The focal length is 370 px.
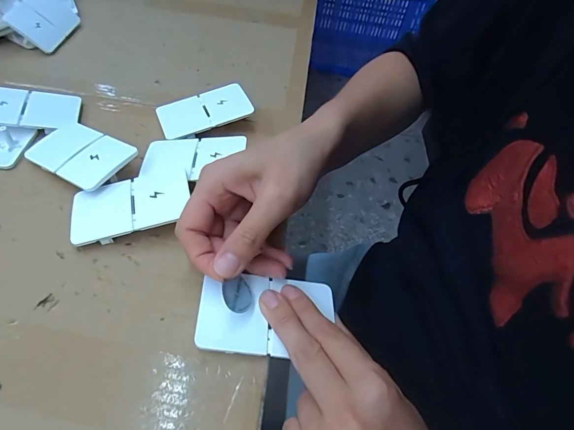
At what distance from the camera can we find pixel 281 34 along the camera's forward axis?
0.508 m

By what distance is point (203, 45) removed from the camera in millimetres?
455

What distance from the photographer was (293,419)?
0.204 meters

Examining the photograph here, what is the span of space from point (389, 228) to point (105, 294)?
1150 millimetres

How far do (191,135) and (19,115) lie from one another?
152 mm

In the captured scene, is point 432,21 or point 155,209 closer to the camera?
point 155,209

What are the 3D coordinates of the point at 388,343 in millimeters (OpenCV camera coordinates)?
(85, 110, 324)

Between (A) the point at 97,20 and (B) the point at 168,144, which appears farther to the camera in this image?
(A) the point at 97,20

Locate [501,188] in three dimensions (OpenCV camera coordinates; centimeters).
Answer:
(15.1, -1.9, 27.7)

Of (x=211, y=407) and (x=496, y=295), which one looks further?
(x=496, y=295)

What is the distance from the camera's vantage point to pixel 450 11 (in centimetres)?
34.0

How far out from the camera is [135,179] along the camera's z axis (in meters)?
0.285

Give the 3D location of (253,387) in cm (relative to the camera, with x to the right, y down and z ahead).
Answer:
(-2.0, 10.0, 21.3)

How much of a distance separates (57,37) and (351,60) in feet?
5.447

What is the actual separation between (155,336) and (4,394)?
8.3 cm

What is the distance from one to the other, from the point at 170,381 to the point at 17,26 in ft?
1.351

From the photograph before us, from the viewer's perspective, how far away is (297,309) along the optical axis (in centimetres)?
22.8

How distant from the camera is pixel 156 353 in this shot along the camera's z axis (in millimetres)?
219

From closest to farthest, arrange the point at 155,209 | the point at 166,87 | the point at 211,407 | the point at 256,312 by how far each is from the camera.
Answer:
1. the point at 211,407
2. the point at 256,312
3. the point at 155,209
4. the point at 166,87

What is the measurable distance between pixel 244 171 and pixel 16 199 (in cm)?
18.6

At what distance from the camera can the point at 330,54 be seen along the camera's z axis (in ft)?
6.079

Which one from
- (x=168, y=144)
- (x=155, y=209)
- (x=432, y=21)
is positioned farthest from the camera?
(x=432, y=21)

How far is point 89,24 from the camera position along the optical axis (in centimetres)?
45.9
